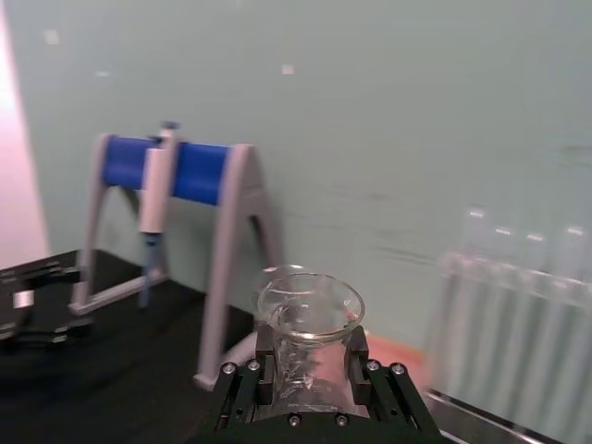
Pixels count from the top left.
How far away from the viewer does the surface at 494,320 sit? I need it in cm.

About 36.9 cm.

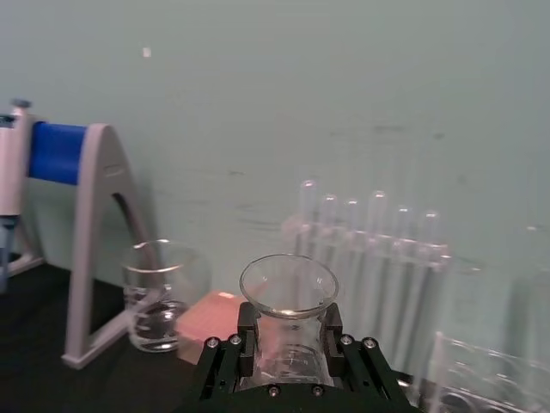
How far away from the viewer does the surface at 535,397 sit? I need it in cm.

About 33.5 cm.

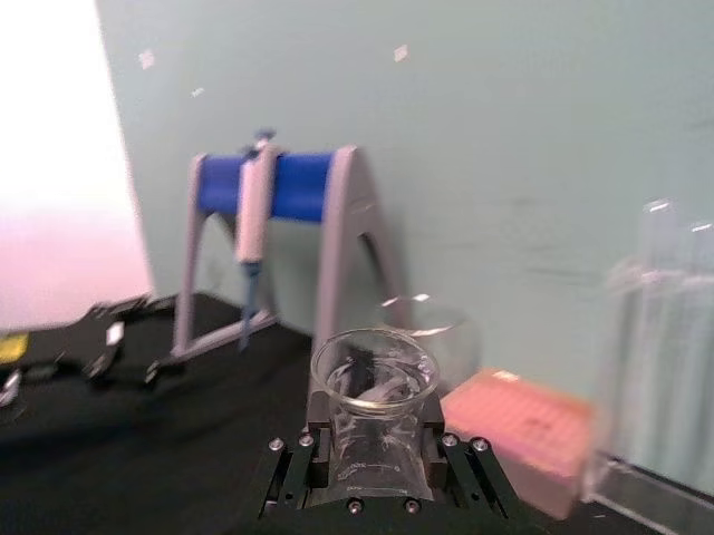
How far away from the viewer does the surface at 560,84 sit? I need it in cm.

About 33.9 cm.

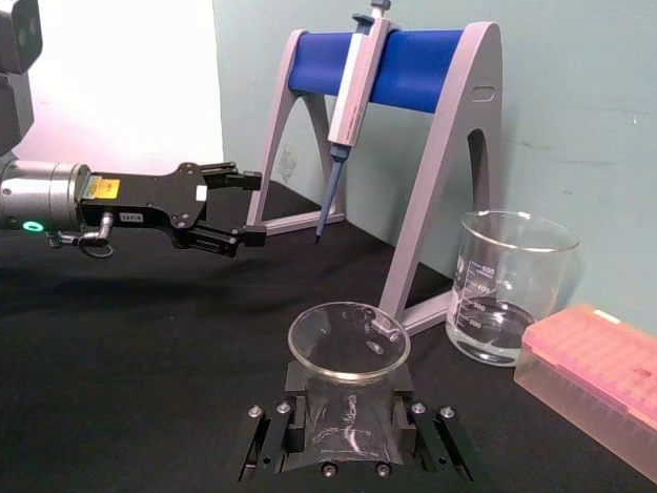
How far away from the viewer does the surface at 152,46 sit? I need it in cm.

About 91.2 cm.

